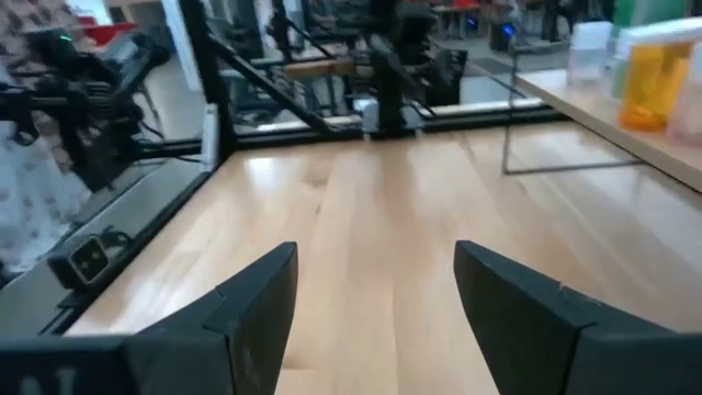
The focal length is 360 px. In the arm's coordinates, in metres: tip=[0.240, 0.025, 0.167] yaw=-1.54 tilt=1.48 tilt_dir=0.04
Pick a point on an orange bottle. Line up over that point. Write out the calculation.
Orange bottle: at (657, 67)
Spot straight below the gripper: below the image
Gap right in the image ≈ 0.207 m
Gap up in the image ≈ 0.169 m
Image right, in the arm's axes = (cos(yaw), sin(yaw)) = (cos(-1.54), sin(-1.54)) = (0.031, -1.000)
Image up, in the arm's axes = (-sin(yaw), cos(yaw)) = (1.000, 0.031)
Move = gap right × image right + gap up × image up = 0.207 × (0.031, -1.000) + 0.169 × (1.000, 0.031) = (0.175, -0.202) m
Target = tip + move = (0.240, 0.025) + (0.175, -0.202) = (0.415, -0.177) m
Distance to move = √(0.175² + (-0.202)²) = 0.267 m
Already lined up (within 0.02 m)? 0.267 ≥ 0.02, so no
